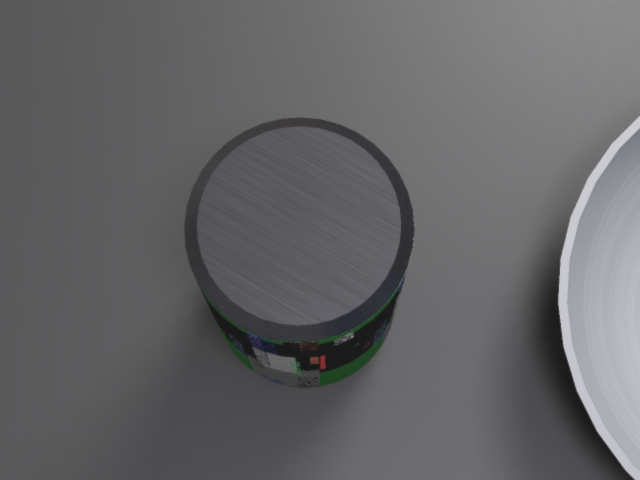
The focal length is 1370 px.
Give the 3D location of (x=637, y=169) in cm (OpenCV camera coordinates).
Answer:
(11.4, -2.5, 49.0)

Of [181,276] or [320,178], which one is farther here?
[181,276]

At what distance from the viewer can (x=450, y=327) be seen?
0.504m

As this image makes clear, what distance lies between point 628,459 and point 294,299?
140mm

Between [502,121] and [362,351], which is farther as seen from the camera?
[502,121]

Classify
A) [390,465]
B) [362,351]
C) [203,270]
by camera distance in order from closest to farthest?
[203,270] < [362,351] < [390,465]

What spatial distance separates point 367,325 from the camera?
39.7 centimetres

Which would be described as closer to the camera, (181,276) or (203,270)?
(203,270)

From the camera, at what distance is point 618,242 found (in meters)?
0.493

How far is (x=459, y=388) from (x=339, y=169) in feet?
0.456

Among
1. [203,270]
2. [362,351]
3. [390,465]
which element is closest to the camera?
[203,270]

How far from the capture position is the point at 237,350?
46.5 cm

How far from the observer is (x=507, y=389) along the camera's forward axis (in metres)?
0.499

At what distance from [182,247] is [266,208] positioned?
0.128 meters

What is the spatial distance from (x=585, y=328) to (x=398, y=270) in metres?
0.116

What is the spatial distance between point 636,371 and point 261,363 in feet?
0.452

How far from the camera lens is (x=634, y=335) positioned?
49.4 centimetres

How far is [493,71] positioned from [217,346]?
14.9 centimetres

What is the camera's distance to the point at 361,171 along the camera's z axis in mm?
391

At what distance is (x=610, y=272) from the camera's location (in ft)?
1.612

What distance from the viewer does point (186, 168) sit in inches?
20.40

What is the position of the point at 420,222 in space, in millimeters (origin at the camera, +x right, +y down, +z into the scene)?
(38, -7, 513)

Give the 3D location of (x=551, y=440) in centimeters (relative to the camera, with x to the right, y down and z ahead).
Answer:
(8.4, 7.3, 49.5)
